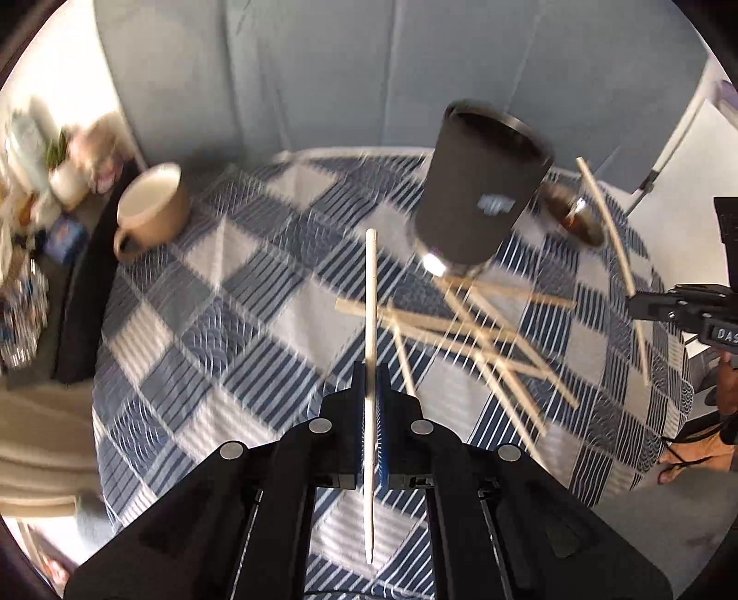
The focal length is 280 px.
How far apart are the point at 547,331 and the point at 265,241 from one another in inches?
13.74

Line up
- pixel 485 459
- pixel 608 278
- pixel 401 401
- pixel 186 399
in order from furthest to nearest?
pixel 608 278 → pixel 186 399 → pixel 401 401 → pixel 485 459

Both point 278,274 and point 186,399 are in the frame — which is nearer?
point 186,399

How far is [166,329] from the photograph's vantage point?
0.250 meters

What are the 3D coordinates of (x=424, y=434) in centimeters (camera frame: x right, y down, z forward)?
(1.7, 3.9, 7.5)

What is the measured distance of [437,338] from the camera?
0.896 feet

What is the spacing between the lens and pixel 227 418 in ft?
0.720

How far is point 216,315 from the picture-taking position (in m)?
0.264

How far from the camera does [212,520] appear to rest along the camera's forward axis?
0.040 metres

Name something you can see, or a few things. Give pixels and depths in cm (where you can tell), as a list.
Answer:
- black cylindrical holder [479, 194]: 22.0 cm
- pale wooden chopstick [370, 295]
- beige mug [152, 207]: 24.5 cm

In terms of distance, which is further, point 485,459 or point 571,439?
point 571,439

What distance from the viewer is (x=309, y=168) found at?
379mm

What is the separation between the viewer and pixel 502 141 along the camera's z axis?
0.240 metres

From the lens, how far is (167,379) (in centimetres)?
22.7

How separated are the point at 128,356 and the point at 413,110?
0.493 m

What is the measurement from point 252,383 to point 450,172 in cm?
25.8

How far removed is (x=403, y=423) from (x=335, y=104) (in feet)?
1.295

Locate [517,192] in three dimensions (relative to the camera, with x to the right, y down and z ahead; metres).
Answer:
(0.133, -0.096, 0.214)
